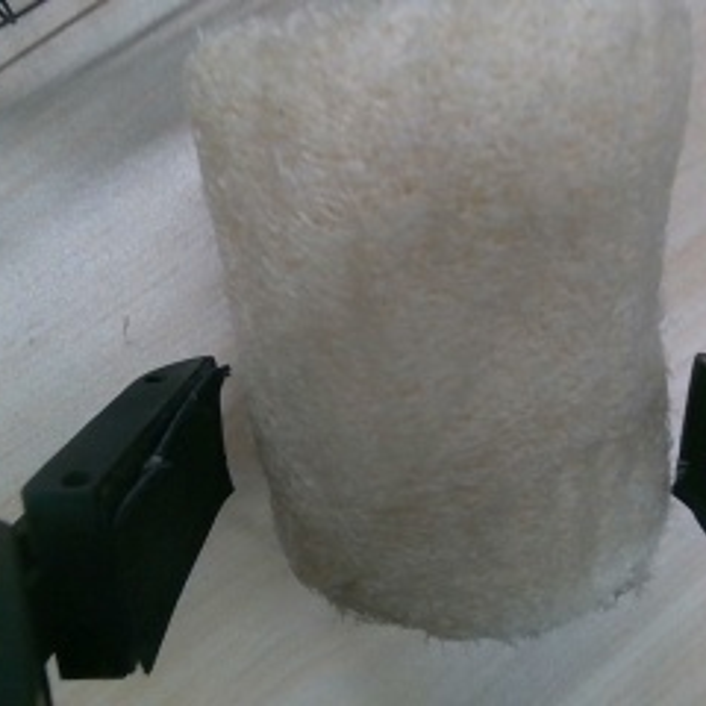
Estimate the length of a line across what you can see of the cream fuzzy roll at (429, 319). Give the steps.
Real size: about 4.3 cm
Edge pixels: (233, 319), (660, 319)
Apparent size = 660 - 233 = 427 px
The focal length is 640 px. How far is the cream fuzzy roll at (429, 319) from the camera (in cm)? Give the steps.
Depth = focal length * real size / apparent size = 640 * 4.3 / 427 = 6.4 cm
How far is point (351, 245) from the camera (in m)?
0.07
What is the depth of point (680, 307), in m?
0.14
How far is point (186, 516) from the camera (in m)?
0.08
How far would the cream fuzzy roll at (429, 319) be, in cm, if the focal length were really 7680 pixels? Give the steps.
Depth = focal length * real size / apparent size = 7680 * 4.3 / 427 = 77.3 cm
